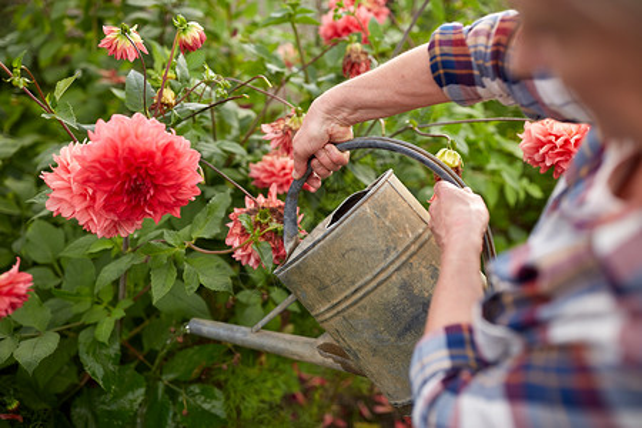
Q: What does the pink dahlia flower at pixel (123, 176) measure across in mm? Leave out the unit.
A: 186
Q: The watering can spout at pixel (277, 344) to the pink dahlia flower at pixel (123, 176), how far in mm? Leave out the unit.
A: 320
